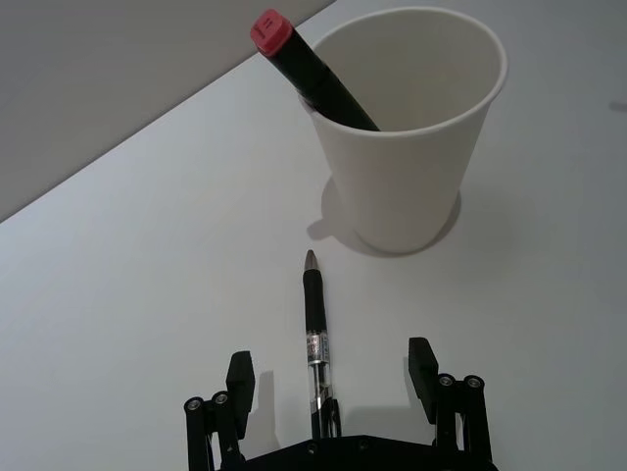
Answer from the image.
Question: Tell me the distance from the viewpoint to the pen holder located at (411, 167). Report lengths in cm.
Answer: approx. 16.1 centimeters

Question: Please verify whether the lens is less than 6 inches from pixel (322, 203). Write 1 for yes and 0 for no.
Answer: 0

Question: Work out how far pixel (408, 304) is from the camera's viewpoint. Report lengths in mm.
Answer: approx. 224 millimeters

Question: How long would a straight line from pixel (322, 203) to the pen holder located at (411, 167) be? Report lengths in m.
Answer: approx. 0.118 meters

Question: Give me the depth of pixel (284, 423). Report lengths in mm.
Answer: approx. 201 millimeters

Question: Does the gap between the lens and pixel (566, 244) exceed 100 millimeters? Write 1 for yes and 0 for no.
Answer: 1

